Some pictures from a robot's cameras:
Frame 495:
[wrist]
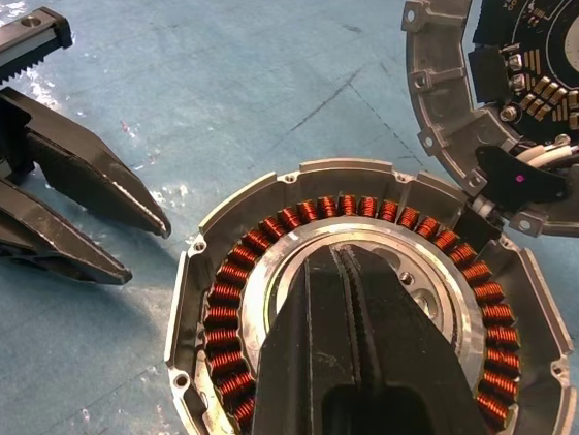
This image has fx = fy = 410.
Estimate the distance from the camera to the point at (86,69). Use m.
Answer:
Maybe 0.22 meters.
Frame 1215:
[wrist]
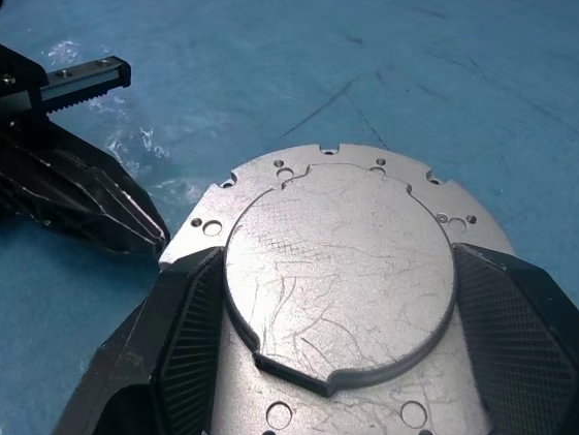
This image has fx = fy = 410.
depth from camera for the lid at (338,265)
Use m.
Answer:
0.10 meters, roughly.
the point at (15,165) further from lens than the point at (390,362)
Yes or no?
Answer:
Yes
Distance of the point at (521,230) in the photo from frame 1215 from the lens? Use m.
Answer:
Its depth is about 0.16 meters.
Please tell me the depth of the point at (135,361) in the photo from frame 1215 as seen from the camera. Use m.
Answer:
Somewhere near 0.06 meters.
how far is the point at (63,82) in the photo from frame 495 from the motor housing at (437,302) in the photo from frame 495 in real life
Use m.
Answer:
Around 0.21 meters, point to point.
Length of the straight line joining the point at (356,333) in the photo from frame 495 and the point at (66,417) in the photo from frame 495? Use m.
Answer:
About 0.10 meters apart.
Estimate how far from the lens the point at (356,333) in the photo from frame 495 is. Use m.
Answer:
Its depth is about 0.06 meters.
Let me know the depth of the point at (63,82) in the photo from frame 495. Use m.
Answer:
That's 0.22 meters.
